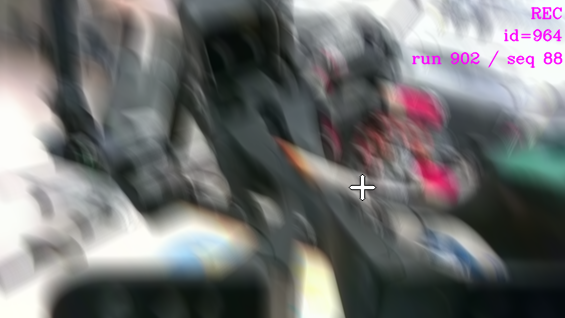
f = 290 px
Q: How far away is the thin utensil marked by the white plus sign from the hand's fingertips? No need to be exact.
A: 1in
